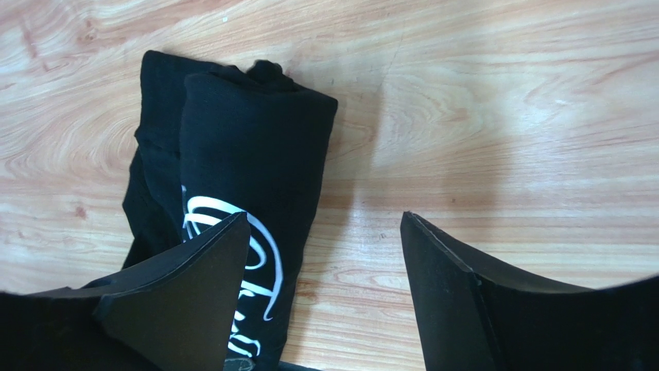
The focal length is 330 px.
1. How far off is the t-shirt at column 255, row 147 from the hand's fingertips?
51 mm in a straight line.
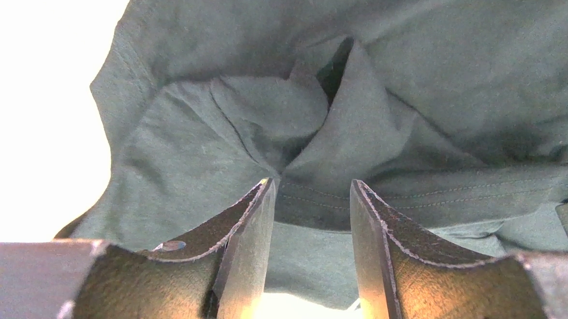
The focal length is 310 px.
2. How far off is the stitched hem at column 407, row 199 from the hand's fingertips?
70 mm in a straight line.
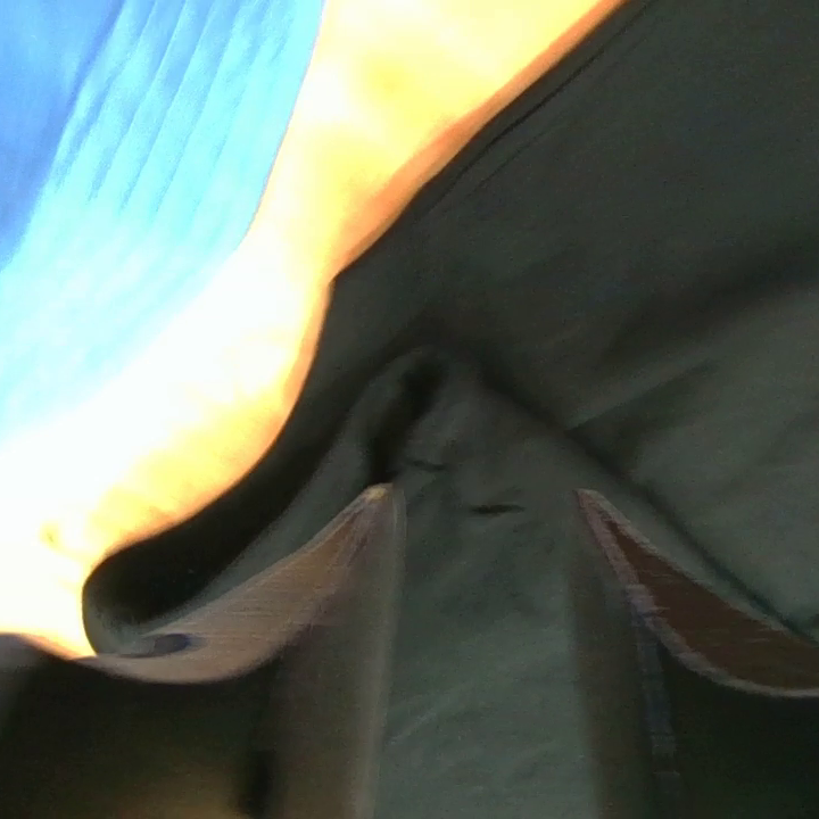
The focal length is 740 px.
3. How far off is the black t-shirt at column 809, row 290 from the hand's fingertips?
145 mm in a straight line.
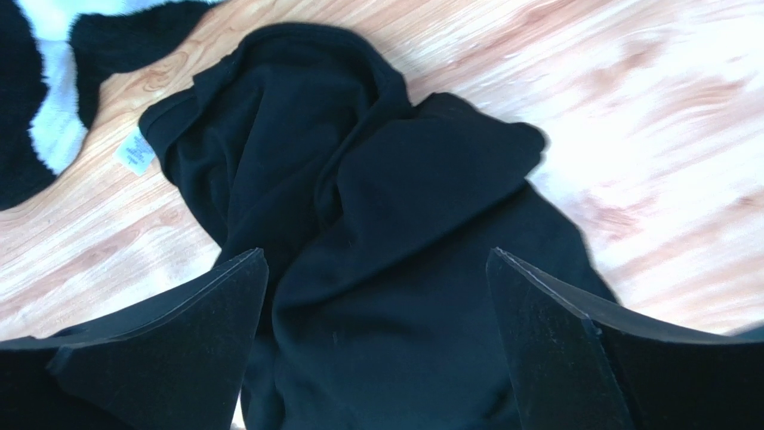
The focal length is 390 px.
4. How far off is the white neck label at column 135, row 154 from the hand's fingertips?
228 mm in a straight line.
